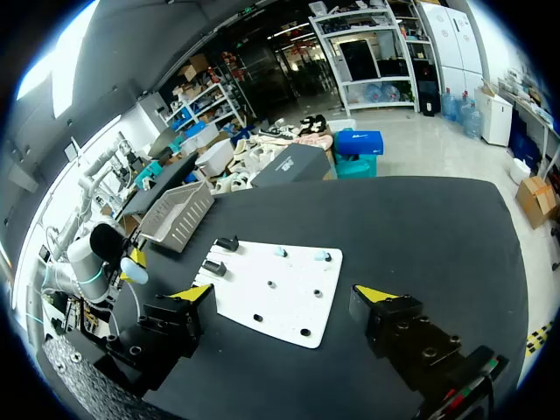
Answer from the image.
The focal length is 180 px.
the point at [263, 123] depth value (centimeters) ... 354
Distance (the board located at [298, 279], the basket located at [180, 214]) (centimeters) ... 39
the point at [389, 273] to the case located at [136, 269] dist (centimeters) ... 38
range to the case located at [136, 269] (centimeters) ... 20
